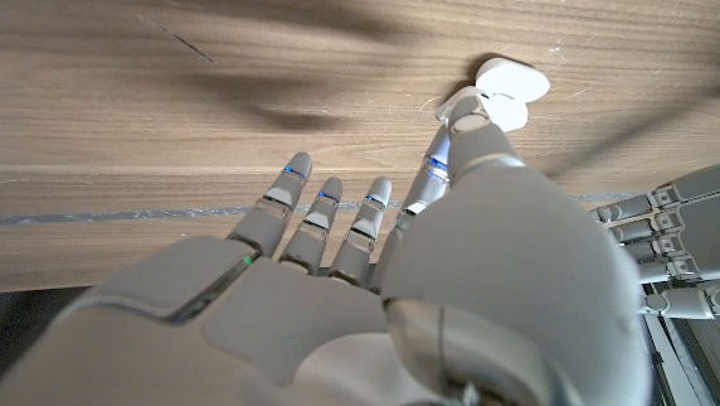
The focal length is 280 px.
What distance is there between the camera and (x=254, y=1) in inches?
5.75

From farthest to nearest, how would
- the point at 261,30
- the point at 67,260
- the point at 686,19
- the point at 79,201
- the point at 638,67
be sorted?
1. the point at 67,260
2. the point at 79,201
3. the point at 638,67
4. the point at 686,19
5. the point at 261,30

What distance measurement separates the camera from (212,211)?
0.314 meters

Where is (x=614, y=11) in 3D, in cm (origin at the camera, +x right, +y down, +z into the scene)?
(15.9, -10.9, 18.0)

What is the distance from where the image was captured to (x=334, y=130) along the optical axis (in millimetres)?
233

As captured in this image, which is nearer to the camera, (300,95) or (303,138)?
(300,95)

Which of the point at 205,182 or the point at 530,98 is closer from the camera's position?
the point at 530,98

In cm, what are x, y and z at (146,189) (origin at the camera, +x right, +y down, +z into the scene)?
(-20.2, -1.1, 26.5)

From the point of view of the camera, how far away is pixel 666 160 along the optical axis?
0.369 m

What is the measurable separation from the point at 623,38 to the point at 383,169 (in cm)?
19.6

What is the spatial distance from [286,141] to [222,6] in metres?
0.100

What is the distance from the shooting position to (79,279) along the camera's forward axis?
1.431 ft

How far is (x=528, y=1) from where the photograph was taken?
0.548 feet

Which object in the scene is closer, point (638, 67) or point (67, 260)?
point (638, 67)

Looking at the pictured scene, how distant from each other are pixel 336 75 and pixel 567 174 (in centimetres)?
33.5

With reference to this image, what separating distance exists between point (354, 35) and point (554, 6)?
120 millimetres

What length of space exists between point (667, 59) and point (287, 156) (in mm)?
309

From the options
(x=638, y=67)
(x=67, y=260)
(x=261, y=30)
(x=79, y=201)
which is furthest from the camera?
(x=67, y=260)

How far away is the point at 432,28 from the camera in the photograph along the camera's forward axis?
17.2cm

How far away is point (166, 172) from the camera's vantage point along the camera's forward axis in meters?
0.247

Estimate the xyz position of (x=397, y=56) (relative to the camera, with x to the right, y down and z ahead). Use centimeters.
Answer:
(2.4, -8.6, 18.4)

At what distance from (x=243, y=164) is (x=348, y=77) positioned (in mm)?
123

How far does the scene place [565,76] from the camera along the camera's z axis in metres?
0.220
